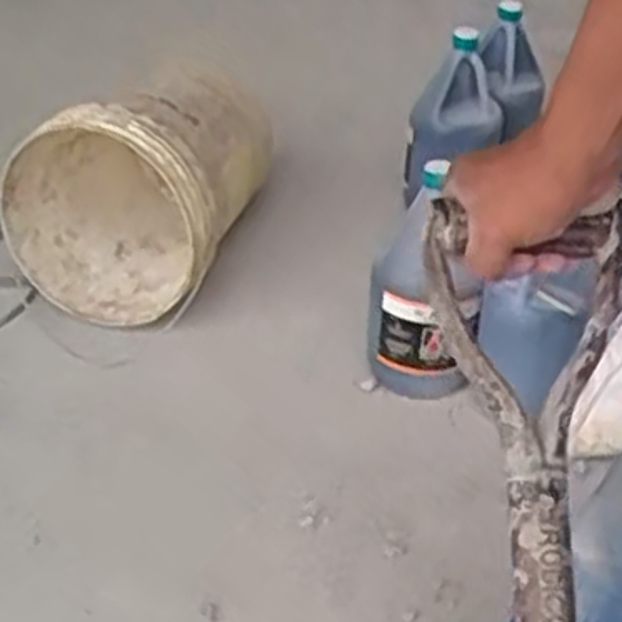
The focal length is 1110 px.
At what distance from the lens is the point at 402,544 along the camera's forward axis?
4.059ft

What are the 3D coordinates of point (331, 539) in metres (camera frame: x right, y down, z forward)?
(0.023, 0.262, 1.244)

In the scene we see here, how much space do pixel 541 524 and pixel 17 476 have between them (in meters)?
0.858

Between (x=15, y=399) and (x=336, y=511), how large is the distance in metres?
0.447

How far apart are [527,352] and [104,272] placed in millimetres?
634

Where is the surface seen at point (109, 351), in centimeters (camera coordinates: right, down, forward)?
(-27.5, 5.7, 151.7)

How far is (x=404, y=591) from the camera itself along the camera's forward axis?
1.190 meters

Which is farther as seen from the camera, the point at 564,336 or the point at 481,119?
the point at 481,119

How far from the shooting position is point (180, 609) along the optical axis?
1185 millimetres

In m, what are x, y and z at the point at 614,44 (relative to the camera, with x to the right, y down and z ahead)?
(0.153, -0.132, 0.574)

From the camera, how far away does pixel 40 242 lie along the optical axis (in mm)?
1559

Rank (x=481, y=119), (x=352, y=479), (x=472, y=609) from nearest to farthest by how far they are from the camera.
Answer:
(x=472, y=609), (x=352, y=479), (x=481, y=119)

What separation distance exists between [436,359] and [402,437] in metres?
0.109

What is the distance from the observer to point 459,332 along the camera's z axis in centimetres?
63.0

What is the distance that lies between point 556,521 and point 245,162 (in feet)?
3.531

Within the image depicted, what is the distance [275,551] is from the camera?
122.2 centimetres

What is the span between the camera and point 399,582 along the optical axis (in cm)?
120.0

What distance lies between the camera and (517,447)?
622 millimetres

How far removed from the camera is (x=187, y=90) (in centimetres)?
160.4

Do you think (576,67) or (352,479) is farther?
(352,479)

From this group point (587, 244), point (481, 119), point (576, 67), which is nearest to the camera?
point (576, 67)

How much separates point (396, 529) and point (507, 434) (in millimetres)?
649
